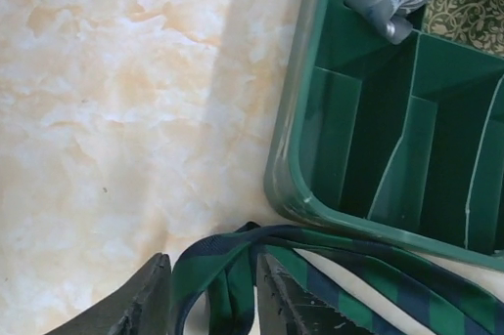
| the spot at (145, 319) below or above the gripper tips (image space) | Below. |
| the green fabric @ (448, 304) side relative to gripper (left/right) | Right. |
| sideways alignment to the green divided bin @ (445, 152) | Right by 0.16 metres. |
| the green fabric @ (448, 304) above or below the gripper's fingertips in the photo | Below. |
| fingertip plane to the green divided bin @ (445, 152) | 0.13 metres. |
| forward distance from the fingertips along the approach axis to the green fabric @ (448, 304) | 0.05 metres. |
